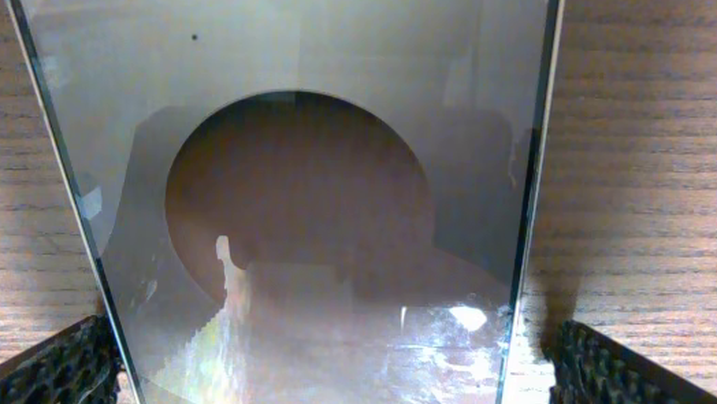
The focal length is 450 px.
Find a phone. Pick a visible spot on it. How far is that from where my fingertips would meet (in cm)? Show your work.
Where the fingertips would meet: pixel (342, 345), depth ≈ 9.5 cm
Phone: pixel (293, 85), depth ≈ 7.1 cm
Forward = object depth - fingertip depth = 7.1 - 9.5 = -2.4 cm
Right of the fingertips ≈ -0.8 cm
Down from the fingertips ≈ -5.0 cm
Distance = √(forward² + right² + down²) = √((-2.4)² + (-0.8)² + (-5.0)²) = 5.6 cm
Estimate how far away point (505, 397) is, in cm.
10.4
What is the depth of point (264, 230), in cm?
8.2
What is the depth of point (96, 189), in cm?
7.9
